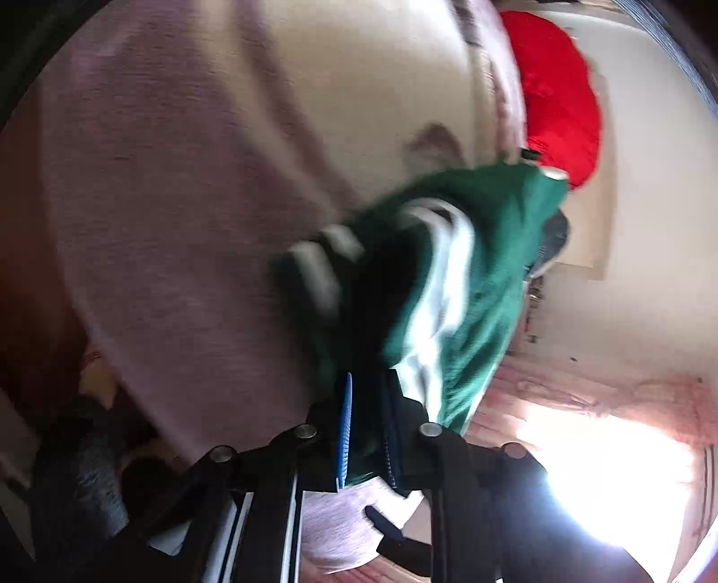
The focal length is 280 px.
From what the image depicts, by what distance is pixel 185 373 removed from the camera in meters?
0.118

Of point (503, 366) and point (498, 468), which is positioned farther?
point (503, 366)

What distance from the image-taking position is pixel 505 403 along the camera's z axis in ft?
4.399

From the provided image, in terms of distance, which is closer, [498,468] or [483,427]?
[498,468]

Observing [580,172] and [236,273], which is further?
[580,172]

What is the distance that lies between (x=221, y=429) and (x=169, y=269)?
0.323 feet

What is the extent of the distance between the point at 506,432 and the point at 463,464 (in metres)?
1.491

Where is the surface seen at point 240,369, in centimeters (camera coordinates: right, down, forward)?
(-6.9, 3.6, 14.4)

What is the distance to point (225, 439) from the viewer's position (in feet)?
0.465

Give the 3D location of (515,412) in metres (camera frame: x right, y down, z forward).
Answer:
(0.847, 0.594, 1.280)

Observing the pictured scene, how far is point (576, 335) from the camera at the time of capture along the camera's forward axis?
1556mm

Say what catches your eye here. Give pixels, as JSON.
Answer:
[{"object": "red cloth", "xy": [561, 99]}, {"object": "green sweater", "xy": [489, 269]}]

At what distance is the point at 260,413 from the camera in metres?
0.159

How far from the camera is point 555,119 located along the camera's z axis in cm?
65.7

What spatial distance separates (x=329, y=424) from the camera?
0.294 ft

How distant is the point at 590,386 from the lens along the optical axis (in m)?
1.221

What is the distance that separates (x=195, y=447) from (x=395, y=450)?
126 mm

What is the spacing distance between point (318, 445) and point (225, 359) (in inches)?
3.26
